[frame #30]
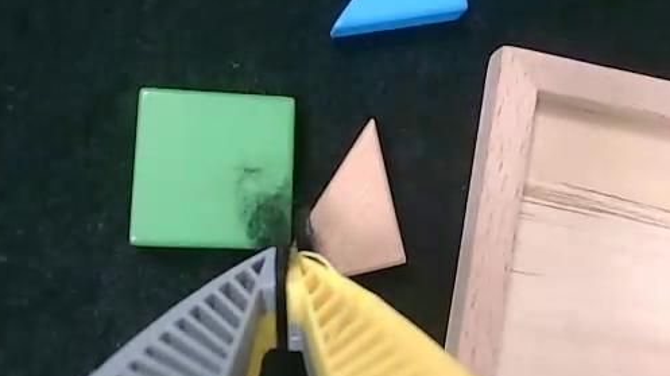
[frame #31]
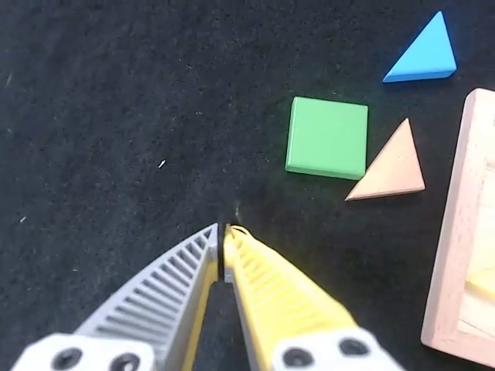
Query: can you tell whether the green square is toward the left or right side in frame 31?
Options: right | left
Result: right
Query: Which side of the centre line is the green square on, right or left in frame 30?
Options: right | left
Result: left
